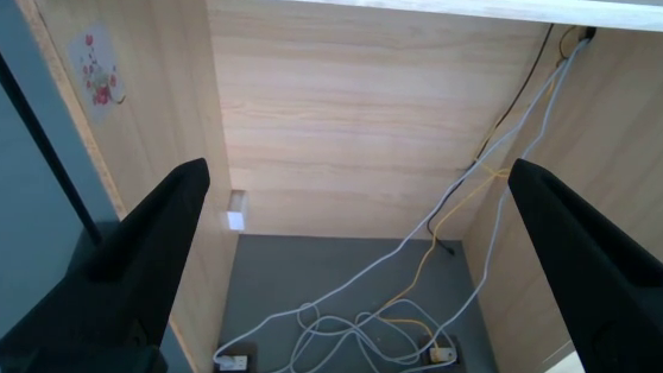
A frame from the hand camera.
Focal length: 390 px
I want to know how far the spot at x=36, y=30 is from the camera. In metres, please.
It's 0.299 m away.

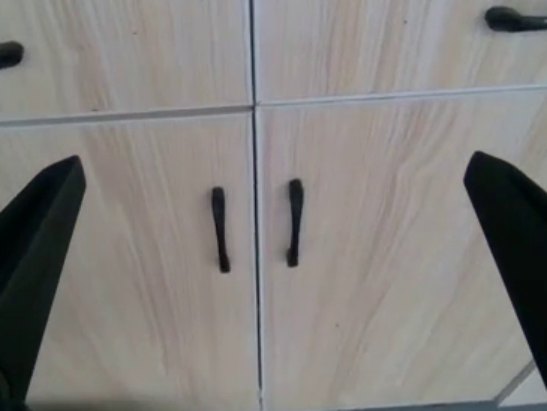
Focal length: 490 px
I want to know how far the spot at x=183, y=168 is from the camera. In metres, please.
It's 0.416 m away.

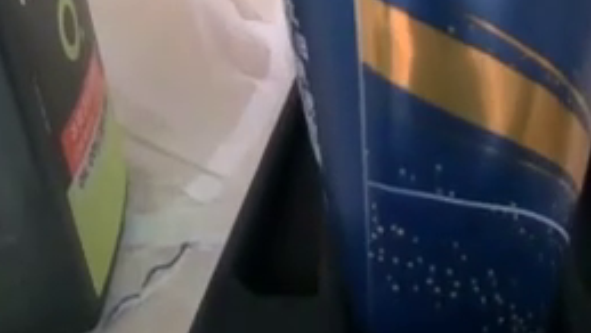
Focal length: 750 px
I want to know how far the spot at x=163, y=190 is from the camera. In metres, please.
It's 0.211 m away.

